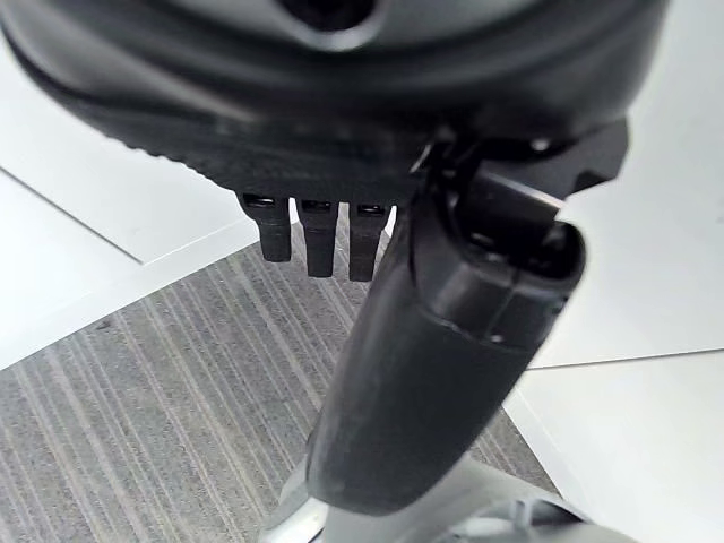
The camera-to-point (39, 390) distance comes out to 0.54 meters.
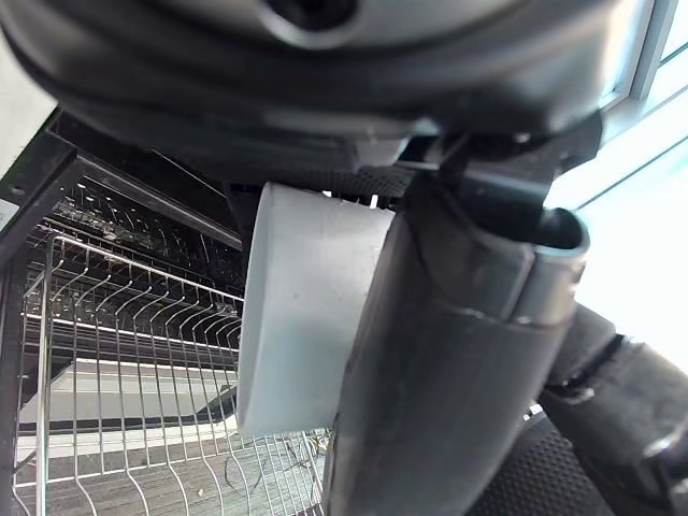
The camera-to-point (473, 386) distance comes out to 0.06 meters.
